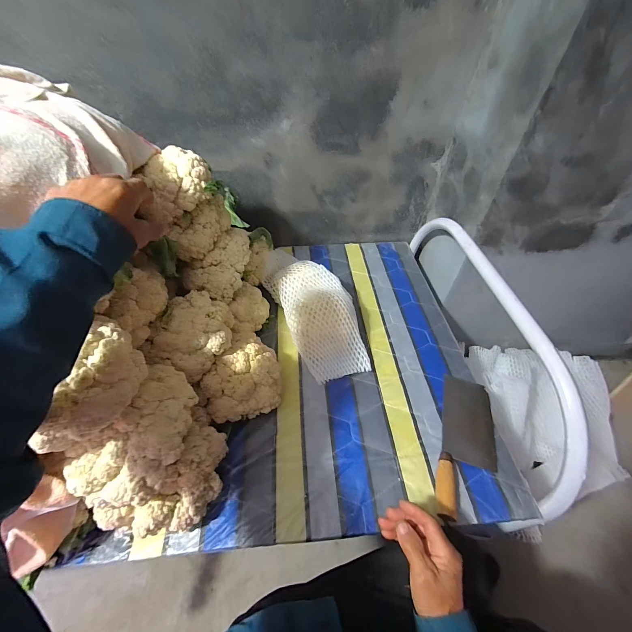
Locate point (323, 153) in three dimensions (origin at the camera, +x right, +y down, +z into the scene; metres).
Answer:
(0.022, -0.448, 0.801)

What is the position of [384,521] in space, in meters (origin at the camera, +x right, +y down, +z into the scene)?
(0.099, 0.296, 0.421)

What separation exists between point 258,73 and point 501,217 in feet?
2.155

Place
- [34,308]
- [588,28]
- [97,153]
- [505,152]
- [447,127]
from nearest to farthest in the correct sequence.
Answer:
[34,308], [97,153], [588,28], [505,152], [447,127]

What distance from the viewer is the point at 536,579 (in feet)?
2.493

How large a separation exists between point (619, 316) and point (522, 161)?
0.823 meters

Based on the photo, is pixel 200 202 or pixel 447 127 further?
pixel 447 127

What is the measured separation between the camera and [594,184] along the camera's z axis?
68.7 cm

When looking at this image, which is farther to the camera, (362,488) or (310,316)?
(310,316)

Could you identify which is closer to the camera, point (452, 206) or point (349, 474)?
point (349, 474)

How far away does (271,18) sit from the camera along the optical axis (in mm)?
589

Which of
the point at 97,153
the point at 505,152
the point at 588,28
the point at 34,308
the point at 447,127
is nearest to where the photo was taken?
the point at 34,308

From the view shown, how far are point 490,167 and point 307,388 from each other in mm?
663

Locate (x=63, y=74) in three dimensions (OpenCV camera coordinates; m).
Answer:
(-0.530, -0.509, 0.613)

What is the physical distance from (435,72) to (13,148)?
818 mm

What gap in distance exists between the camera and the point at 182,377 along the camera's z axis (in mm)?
464

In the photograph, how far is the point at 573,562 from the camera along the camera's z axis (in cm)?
79.6

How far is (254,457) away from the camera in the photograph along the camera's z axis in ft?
1.782

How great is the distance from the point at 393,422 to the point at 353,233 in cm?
64.1

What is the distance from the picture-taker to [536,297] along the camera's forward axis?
1.145 metres

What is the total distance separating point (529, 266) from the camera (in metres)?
1.088

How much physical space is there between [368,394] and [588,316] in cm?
101.8

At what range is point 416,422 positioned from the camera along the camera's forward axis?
59.7 cm
